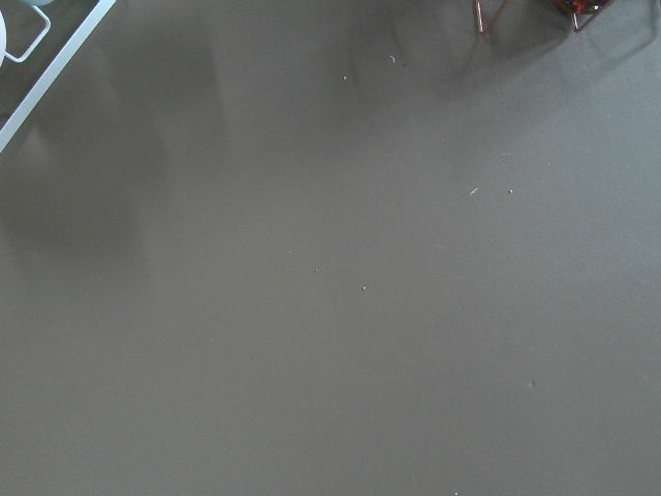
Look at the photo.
Input: How far off is point [571, 158] from whoever took this picture?
1) 0.606m
2) 0.422m
Output: 2
Input: How far off is point [425, 404] from whoever took this picture?
1) 0.246m
2) 0.392m
3) 0.154m
4) 0.624m
Output: 2
Input: How far off is point [39, 327] from whoever took this picture?
1) 0.782m
2) 0.380m
3) 3.315m
4) 1.610m
Output: 2
Input: How far off is point [212, 115] from whoever took this picture?
1) 0.406m
2) 0.656m
Output: 1
Input: How far off is point [48, 24] from whoever took this picture?
1) 0.041m
2) 0.087m
3) 0.397m
4) 0.186m
Output: 3
Input: How far off is point [133, 74] from whoever took this picture?
1) 0.405m
2) 0.707m
Output: 1
Input: Estimate how far from the lens point [462, 53] is.
1) 0.426m
2) 0.221m
Output: 1
